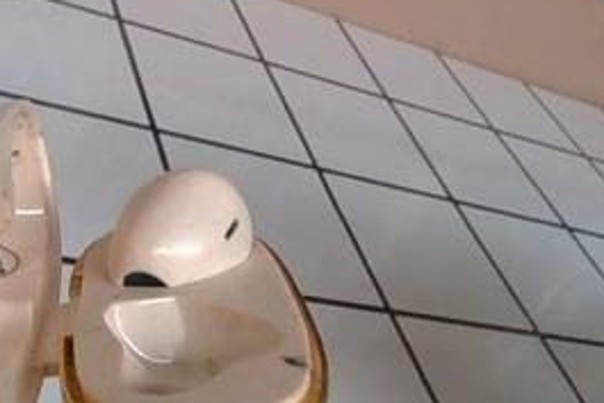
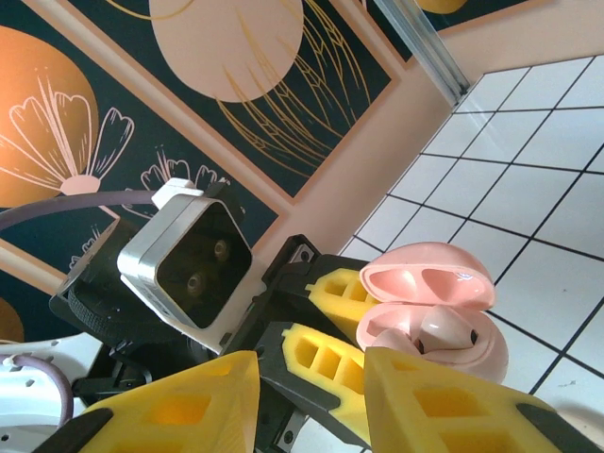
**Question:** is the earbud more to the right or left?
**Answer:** Right.

